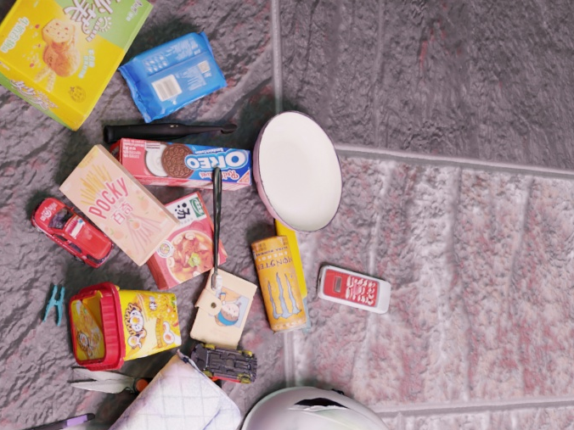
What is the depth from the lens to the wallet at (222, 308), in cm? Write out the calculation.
Edges: (232, 273), (209, 344)
Real size across the line of sight ≈ 11.2 cm
Apparent size = sqrt((232 - 209)^2 + (344 - 273)^2) = 75 px
Focal length ≈ 780 px
Depth = focal length * real size / apparent size = 780 * 11.2 / 75 = 116.5 cm
